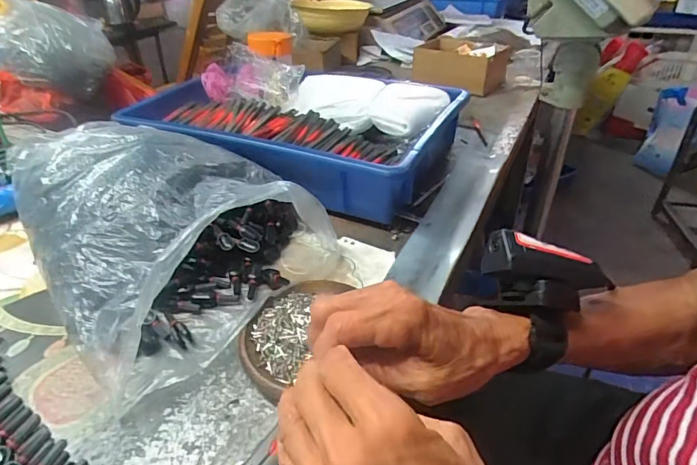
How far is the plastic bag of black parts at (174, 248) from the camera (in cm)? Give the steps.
Edges: (68, 337), (324, 206)
Real size ~ 29.5 cm
Apparent size = sqrt((324 - 68)**2 + (337 - 206)**2) = 288 px
Focal length ~ 450 px
Distance from the camera = focal length * real size / apparent size = 450 * 29.5 / 288 = 46.1 cm
